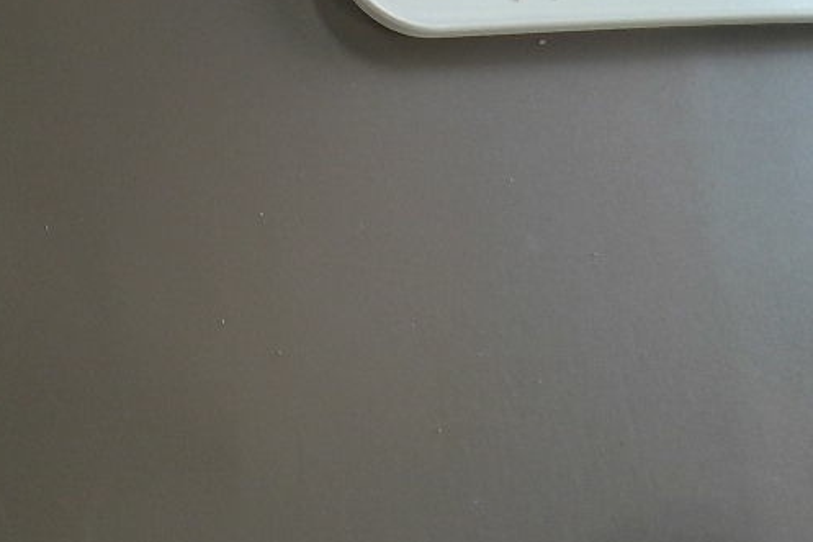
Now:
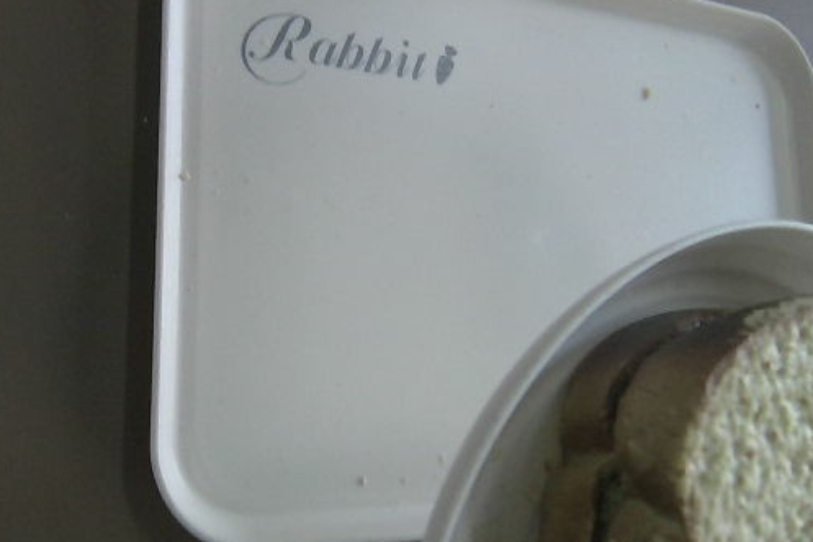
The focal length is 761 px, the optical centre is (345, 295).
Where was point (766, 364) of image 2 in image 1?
out of view
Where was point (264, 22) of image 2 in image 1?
out of view
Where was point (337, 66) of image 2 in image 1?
out of view
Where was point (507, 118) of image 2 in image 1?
out of view
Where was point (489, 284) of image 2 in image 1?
out of view
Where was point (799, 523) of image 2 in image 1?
out of view
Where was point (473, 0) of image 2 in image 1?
out of view
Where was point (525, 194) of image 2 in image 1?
out of view
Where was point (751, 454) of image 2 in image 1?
out of view
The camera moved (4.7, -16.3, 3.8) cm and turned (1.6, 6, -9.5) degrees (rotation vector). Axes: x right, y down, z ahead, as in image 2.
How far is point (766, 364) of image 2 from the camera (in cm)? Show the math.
Match in image 1: out of view, so can't triangulate
Depth ≈ 14.7 cm
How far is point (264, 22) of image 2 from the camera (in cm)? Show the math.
Match in image 1: out of view, so can't triangulate
Depth ≈ 27.8 cm
